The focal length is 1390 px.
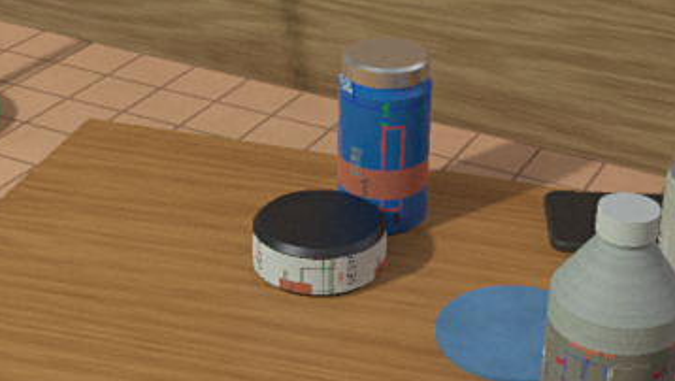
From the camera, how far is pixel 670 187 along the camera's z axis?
74.1 cm

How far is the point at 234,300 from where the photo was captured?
864 mm

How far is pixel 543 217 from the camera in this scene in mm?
958

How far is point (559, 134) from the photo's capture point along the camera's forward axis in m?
1.41

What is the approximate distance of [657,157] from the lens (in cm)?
136.3

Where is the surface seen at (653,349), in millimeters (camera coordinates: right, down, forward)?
(152, 77, 656)

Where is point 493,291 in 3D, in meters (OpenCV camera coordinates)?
(0.098, 0.063, 0.867)

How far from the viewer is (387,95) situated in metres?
0.88

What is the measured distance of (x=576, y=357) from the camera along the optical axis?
667 millimetres

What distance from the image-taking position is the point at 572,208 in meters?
0.95

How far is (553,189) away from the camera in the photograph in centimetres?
99.5
